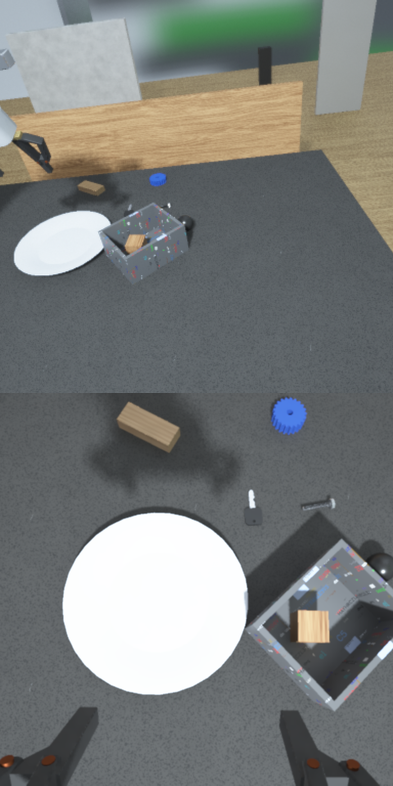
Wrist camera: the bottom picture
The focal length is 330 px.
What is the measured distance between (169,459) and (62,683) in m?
0.327

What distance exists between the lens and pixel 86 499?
456mm

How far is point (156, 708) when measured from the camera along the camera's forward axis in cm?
40.5

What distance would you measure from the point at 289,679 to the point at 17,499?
43.0cm

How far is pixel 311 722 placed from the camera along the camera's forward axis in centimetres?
39.7

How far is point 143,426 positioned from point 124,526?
0.148 meters

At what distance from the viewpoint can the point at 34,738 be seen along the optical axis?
40.2 cm

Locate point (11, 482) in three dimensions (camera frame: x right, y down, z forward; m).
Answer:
(-0.248, -0.144, 0.463)

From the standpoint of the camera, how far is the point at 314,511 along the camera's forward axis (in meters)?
0.447

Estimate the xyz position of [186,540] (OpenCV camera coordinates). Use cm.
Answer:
(-1.3, -6.5, 43.1)

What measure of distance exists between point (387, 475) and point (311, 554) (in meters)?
0.169

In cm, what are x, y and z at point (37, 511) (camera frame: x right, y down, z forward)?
(-21.1, -10.4, 45.5)

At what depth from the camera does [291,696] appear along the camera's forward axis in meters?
0.403

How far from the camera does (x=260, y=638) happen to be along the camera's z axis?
37.1 centimetres

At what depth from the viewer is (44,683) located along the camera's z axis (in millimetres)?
414

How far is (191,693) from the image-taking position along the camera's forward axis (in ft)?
1.335

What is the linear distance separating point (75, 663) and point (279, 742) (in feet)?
0.882
